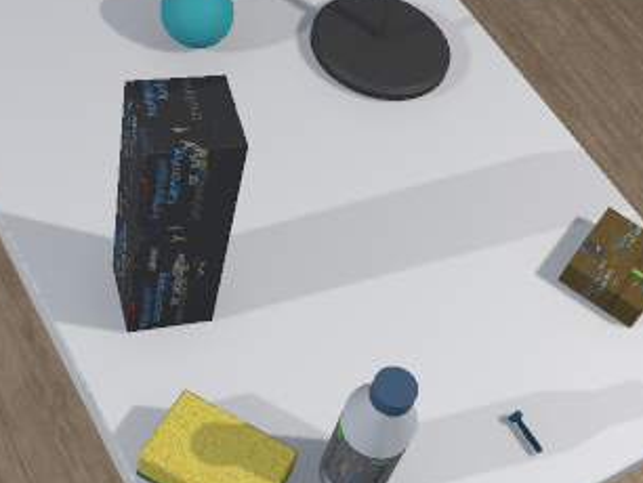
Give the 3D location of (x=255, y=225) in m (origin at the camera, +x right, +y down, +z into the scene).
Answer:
(-0.055, -0.013, 0.913)

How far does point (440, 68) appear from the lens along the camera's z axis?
1.048 meters

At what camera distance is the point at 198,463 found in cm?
74.0

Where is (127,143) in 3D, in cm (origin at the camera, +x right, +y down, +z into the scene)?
(-12.8, -6.4, 72.1)

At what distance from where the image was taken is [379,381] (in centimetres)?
69.0

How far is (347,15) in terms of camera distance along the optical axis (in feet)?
3.500

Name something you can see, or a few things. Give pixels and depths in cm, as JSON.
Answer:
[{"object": "bottle", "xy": [370, 437], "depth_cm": 70.3}, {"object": "box", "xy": [175, 198], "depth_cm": 71.0}, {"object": "ball", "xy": [196, 11], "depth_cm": 97.3}]

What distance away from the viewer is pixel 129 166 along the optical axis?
0.724 meters

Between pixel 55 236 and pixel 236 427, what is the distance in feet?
0.750

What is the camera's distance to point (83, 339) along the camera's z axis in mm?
818

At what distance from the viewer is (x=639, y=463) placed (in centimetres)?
86.0

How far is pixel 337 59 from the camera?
1027 mm
